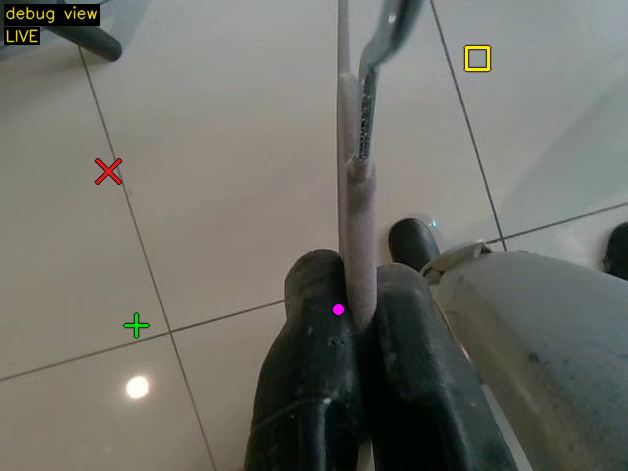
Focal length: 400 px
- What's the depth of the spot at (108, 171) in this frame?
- About 695 millimeters from the camera.
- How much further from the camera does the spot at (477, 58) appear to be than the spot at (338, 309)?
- The gap is 527 millimeters.
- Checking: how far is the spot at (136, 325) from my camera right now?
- It's about 713 millimeters away.
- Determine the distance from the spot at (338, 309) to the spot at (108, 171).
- My estimate is 737 millimeters.
